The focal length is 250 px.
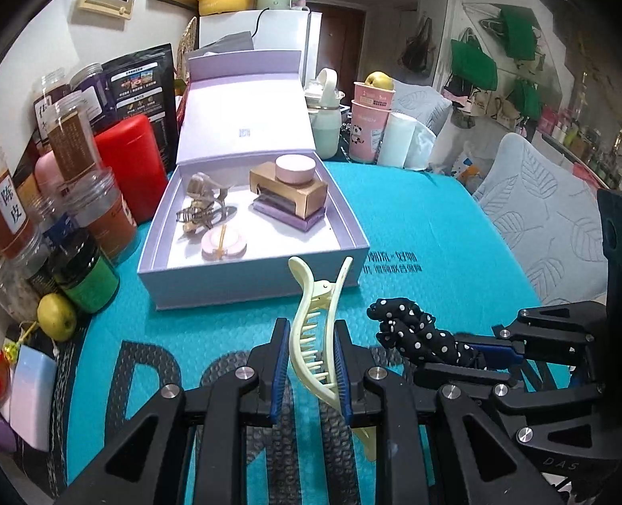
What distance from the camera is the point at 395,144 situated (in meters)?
0.457

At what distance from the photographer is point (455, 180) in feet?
1.578

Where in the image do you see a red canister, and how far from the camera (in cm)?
(130, 165), 24.9 cm

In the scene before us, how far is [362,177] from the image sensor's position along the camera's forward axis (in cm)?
43.1

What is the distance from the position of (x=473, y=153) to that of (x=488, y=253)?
1927mm

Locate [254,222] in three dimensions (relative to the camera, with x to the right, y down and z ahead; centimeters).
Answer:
(-7.6, -4.1, 32.1)

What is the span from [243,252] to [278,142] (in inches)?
7.65

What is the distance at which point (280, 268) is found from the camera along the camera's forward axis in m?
0.218

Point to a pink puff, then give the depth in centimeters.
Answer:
(223, 241), 27.3 centimeters

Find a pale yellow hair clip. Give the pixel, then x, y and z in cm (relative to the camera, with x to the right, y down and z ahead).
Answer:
[315, 312], at (0.2, 3.0, 12.3)

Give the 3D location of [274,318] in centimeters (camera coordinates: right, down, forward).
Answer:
(-3.5, 6.3, 22.8)

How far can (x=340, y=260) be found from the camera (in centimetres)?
22.9

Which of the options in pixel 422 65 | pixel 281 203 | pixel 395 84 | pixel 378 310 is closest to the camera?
pixel 378 310

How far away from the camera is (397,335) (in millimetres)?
113

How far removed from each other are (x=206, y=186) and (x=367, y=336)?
242 mm

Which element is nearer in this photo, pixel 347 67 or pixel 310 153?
pixel 310 153

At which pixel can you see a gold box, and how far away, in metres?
(290,189), 0.290 metres

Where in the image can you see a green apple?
[55, 315]

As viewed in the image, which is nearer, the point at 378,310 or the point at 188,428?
the point at 188,428

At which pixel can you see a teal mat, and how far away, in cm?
(448,253), 31.7 cm

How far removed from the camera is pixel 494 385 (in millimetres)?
76

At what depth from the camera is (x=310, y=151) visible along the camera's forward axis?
368 mm

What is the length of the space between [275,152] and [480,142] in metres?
2.146
